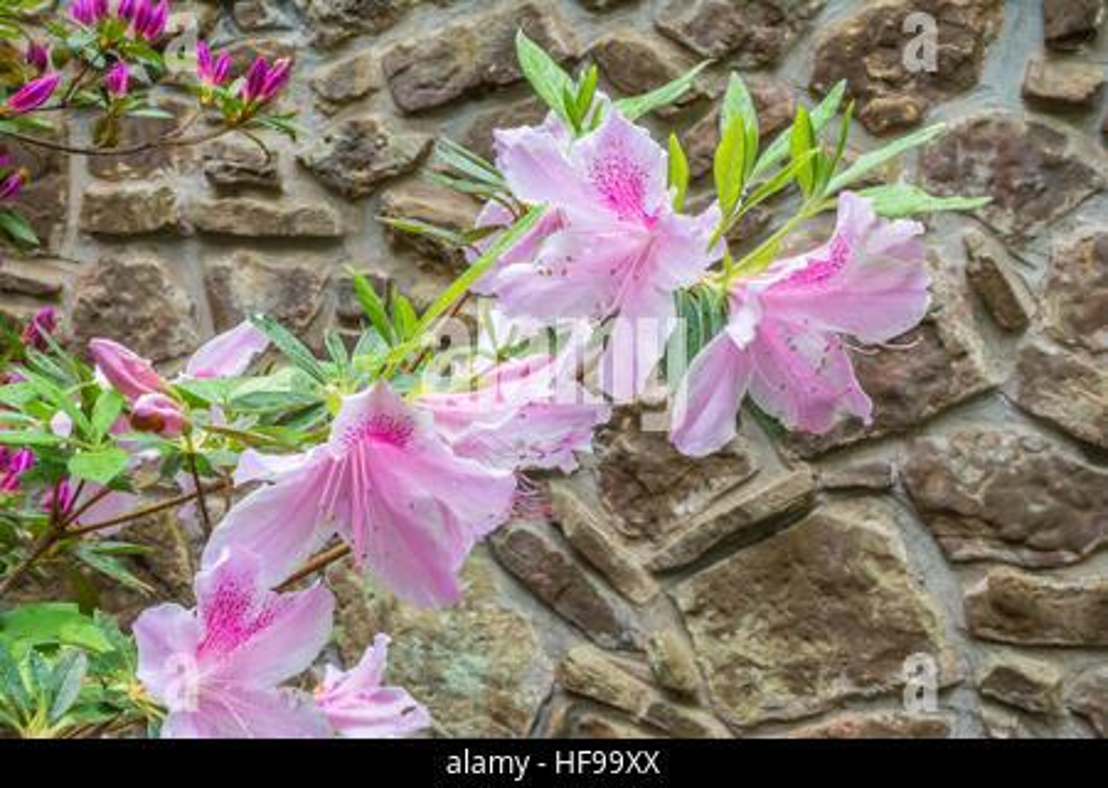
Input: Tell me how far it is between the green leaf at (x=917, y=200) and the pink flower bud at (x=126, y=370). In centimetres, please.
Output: 25.0
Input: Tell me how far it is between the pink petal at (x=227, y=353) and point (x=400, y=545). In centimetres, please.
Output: 13.5
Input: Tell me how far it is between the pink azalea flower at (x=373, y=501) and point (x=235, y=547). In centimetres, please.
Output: 4.0
